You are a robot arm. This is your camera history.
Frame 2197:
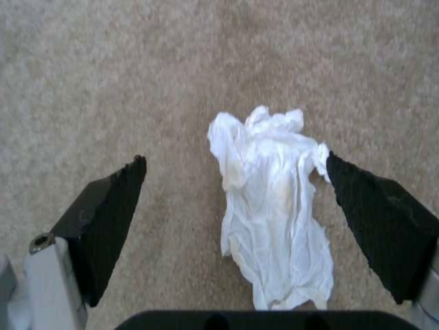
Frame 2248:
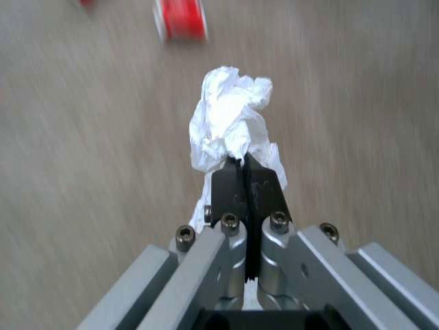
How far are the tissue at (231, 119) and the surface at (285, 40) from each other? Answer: Roughly 0.357 metres
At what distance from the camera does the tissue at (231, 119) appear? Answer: Roughly 0.141 metres
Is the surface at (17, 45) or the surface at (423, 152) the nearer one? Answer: The surface at (423, 152)
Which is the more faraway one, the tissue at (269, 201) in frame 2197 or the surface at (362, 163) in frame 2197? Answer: The surface at (362, 163) in frame 2197
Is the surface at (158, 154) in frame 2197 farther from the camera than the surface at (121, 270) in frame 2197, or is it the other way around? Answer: The surface at (158, 154) in frame 2197
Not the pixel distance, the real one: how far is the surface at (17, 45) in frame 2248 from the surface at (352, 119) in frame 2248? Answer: Roughly 0.628 metres
